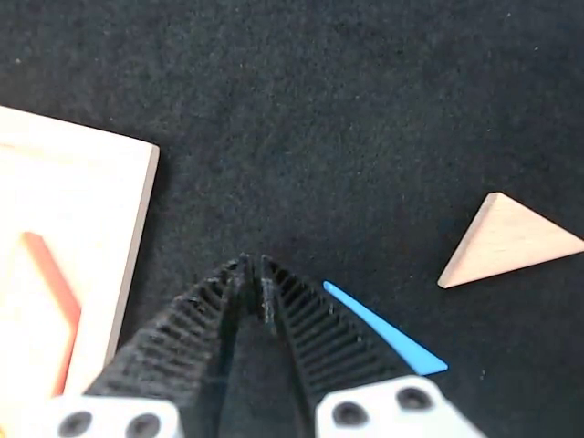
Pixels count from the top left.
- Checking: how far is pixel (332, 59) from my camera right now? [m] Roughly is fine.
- 0.14 meters.
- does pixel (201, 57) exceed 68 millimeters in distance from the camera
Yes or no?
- Yes.
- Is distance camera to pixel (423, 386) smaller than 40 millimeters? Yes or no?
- No.
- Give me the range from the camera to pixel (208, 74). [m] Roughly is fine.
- 0.14 meters.
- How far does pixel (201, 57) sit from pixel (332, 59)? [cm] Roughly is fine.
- 4 centimeters.
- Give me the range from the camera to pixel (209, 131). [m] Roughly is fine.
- 0.14 meters.
